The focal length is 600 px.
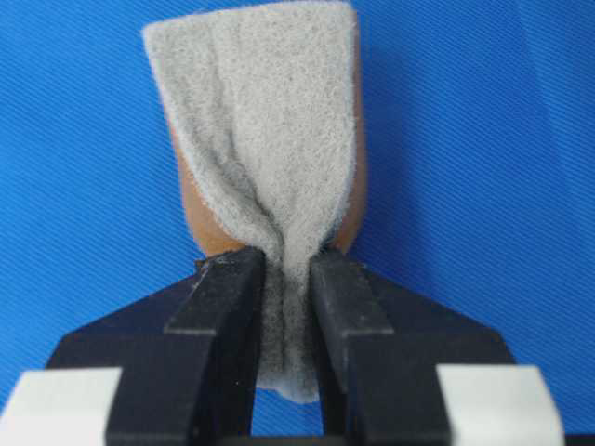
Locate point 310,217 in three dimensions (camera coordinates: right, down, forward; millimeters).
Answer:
(4, -3, 146)

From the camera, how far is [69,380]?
7.3 centimetres

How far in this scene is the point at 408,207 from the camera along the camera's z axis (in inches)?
7.15

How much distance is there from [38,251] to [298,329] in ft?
0.272

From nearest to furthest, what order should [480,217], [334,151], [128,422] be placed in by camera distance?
[128,422]
[334,151]
[480,217]

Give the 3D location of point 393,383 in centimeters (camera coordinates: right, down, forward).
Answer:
(1.2, 1.8, 7.4)

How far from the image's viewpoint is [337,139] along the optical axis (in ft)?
0.489

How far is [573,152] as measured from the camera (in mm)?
187

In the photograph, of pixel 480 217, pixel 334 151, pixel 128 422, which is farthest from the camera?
pixel 480 217

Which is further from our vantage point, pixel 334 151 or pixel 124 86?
pixel 124 86

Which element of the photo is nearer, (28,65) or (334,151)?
(334,151)

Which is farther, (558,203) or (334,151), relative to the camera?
(558,203)

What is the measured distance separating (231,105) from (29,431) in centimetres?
10.6

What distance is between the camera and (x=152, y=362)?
77 millimetres

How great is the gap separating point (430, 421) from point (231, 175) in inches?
3.89

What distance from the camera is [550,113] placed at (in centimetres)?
18.8

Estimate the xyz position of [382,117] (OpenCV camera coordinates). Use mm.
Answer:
(27, -35, 185)

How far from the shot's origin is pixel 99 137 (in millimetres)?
182

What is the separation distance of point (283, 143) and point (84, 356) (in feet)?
0.287

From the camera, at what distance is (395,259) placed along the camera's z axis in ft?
0.587

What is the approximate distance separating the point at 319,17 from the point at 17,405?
118mm

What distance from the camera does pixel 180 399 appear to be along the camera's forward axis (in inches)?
2.77

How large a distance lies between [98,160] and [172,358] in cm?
11.8
